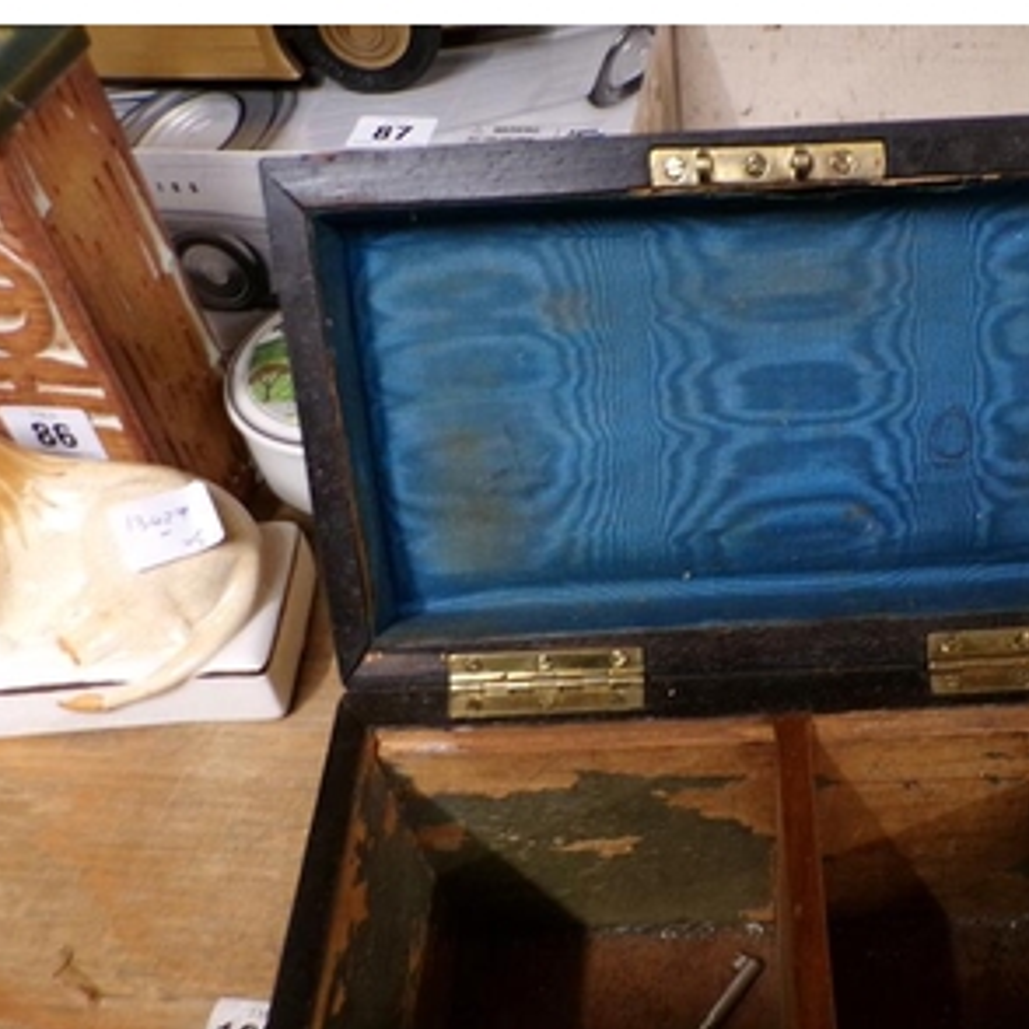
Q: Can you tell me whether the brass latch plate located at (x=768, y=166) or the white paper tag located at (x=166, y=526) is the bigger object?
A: Looks like the brass latch plate.
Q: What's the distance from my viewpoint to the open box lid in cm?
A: The depth is 36.3 cm.
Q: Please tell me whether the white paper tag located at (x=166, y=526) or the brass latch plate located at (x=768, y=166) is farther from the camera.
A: The farther one is the white paper tag.
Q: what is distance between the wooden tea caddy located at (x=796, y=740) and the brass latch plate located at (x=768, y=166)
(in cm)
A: Just about 12.3 cm.
